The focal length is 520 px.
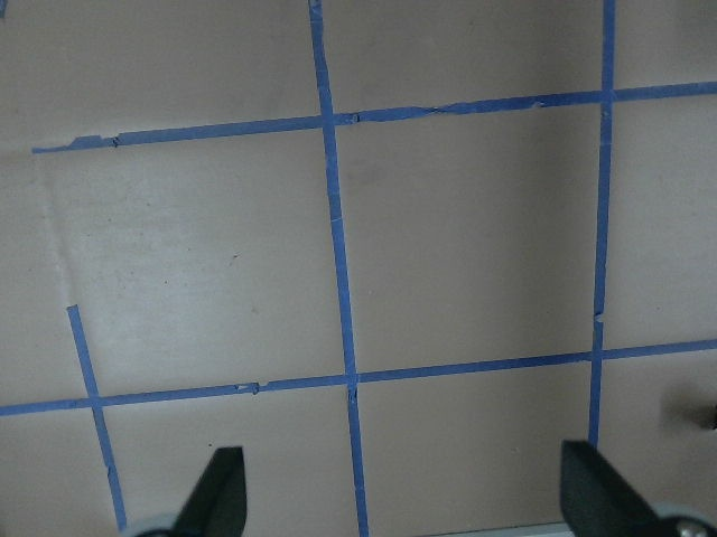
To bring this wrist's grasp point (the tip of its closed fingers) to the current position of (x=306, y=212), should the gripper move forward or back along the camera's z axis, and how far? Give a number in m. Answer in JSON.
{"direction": "forward", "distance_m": 0.297}

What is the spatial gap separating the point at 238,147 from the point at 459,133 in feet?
0.618

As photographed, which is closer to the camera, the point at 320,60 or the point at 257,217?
the point at 320,60

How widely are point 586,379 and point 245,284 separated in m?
0.344

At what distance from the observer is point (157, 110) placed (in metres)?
0.429

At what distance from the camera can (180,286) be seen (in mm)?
471

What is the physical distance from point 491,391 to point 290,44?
36.7cm

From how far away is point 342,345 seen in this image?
1.622 feet

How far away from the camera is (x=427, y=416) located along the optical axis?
52.0cm

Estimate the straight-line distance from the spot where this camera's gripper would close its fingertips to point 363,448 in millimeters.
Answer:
387

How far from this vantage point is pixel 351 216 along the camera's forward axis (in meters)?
0.460

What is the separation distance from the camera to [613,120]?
0.445 meters

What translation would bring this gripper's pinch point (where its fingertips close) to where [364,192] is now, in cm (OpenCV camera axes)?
(-0.8, -12.5, 29.5)

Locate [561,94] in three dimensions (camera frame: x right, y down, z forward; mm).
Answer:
(170, -148, 438)

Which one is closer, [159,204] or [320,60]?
[320,60]

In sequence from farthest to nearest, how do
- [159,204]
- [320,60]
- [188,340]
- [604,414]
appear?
[604,414] → [188,340] → [159,204] → [320,60]

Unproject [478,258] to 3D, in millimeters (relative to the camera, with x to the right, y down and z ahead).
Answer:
(109, -10, 476)

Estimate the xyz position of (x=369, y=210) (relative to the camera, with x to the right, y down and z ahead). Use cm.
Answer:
(0.8, -5.2, 45.9)

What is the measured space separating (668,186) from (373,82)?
278mm

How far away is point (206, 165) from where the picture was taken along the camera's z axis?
44.3 centimetres

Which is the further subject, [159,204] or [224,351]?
[224,351]

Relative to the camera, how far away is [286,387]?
1.654ft

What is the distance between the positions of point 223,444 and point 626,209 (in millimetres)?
443

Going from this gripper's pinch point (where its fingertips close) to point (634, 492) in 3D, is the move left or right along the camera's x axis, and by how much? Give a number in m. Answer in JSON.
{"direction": "right", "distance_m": 0.050}

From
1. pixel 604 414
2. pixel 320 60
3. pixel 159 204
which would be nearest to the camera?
pixel 320 60

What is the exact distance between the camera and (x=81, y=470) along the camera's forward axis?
1.700 feet

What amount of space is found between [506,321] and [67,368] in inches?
16.40
